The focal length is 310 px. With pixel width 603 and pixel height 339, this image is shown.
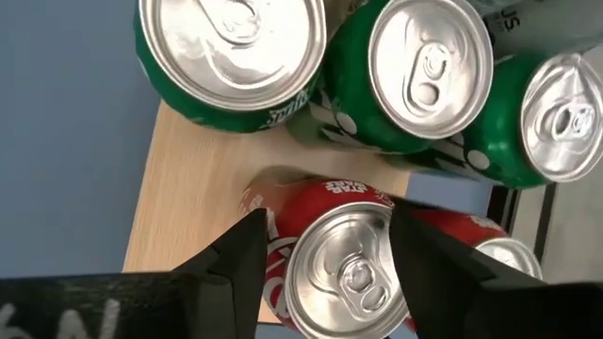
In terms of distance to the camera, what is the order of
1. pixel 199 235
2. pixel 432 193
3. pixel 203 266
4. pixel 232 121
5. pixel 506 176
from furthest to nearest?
pixel 432 193
pixel 199 235
pixel 506 176
pixel 232 121
pixel 203 266

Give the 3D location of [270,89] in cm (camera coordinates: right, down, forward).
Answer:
(-1.0, -2.3, 8.8)

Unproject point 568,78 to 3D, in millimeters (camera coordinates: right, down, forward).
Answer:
(108, -38, 124)

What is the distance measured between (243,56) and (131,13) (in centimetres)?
18.4

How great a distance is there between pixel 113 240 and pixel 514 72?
10.51 inches

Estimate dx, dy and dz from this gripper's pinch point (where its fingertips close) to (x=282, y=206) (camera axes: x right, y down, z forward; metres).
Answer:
(-0.019, -0.005, 0.005)

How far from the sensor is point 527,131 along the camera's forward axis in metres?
0.12

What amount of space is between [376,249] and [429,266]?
0.099 ft

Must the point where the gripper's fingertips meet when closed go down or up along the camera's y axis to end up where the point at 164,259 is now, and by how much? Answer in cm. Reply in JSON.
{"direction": "down", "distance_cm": 3.7}

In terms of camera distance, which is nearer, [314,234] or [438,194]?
[314,234]

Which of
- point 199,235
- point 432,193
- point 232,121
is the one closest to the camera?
point 232,121

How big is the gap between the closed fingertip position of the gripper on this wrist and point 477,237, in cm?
6.0

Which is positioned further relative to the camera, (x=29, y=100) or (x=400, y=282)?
(x=29, y=100)

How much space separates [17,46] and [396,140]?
248 millimetres

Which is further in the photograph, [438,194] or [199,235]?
[438,194]

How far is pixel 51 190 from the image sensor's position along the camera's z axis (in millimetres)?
211

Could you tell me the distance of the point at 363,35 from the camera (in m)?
0.10

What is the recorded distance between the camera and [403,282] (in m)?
0.09

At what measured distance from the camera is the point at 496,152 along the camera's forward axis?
13.7cm

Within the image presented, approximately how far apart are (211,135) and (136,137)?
2.70 inches

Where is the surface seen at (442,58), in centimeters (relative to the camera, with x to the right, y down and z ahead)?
(4.7, -3.9, 10.5)

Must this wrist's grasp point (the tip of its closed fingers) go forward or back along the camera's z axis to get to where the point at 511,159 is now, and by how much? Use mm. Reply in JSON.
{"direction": "forward", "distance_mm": 25}

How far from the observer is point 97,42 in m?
0.21

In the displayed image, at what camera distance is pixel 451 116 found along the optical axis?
0.356ft

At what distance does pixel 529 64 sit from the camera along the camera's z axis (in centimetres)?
12.5

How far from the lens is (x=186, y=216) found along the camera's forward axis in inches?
7.69

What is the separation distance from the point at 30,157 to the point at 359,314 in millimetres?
237
